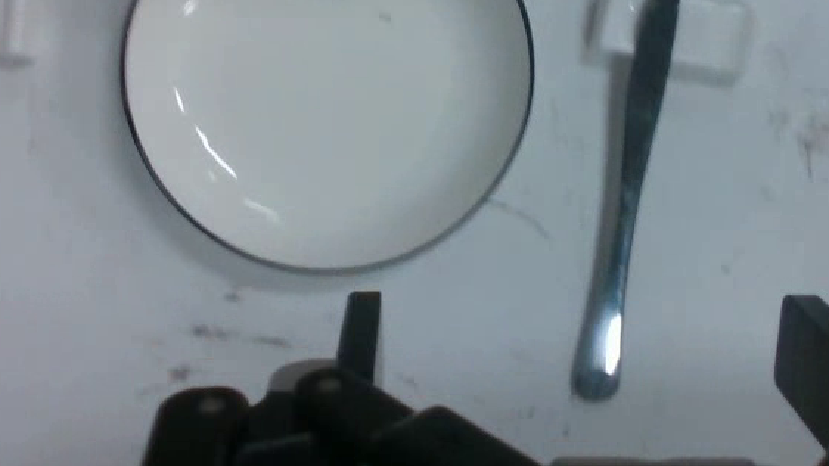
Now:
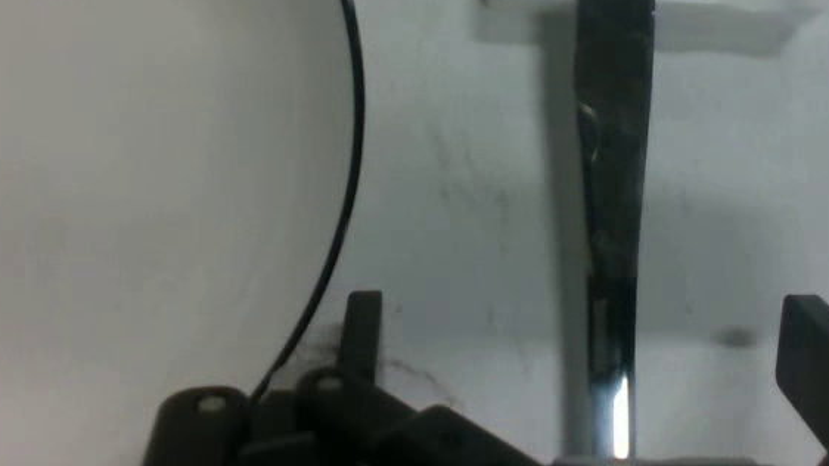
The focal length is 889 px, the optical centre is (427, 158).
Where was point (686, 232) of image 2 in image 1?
[670, 170]
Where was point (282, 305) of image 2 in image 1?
[476, 180]
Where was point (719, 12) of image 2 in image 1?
[701, 67]
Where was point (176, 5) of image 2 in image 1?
[438, 30]
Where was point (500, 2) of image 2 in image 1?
[596, 48]
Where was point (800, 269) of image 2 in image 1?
[722, 195]
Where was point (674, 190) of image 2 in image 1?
[667, 149]
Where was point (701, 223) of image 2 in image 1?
[678, 167]
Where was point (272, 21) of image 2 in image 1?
[484, 44]
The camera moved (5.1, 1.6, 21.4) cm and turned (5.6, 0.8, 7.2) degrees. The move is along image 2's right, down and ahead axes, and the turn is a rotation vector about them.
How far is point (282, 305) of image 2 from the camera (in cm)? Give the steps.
In image 1: (476, 180)
Lens distortion: small
Without the rotation = (476, 180) rotated by (-5.6, -0.8, -7.2) degrees = (472, 262)
Parallax in x = 472 − 282 = 190 px
Pixels from centre = 472 − 427 = 45 px
Depth = (focal length × move right − pixels from centre × move ahead) ÷ parallax = (889 × 5.1 − 45 × 21.4) ÷ 190 = (4533.9 − 963) ÷ 190 = 3570.9 ÷ 190 = 18.8 cm
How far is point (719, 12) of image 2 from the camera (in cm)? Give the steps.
In image 1: (701, 67)
Lens distortion: small
Without the rotation = (701, 67) rotated by (-5.6, -0.8, -7.2) degrees = (678, 122)
Parallax in y = 122 − 12 = 110 px
Pixels from centre = 122 − 158 = -36 px
Depth = (focal length × move down − pixels from centre × move ahead) ÷ parallax = (889 × 1.6 − (-36) × 21.4) ÷ 110 = (1422.4 − (-770.4)) ÷ 110 = 2192.8 ÷ 110 = 19.9 cm
